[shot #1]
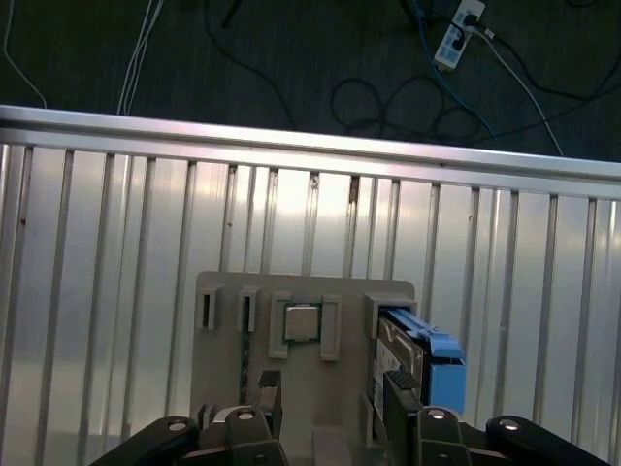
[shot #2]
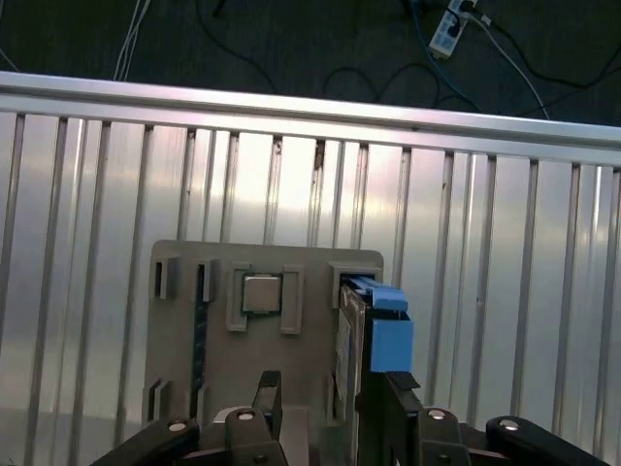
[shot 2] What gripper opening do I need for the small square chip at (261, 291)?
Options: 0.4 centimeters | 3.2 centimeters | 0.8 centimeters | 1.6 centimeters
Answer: 3.2 centimeters
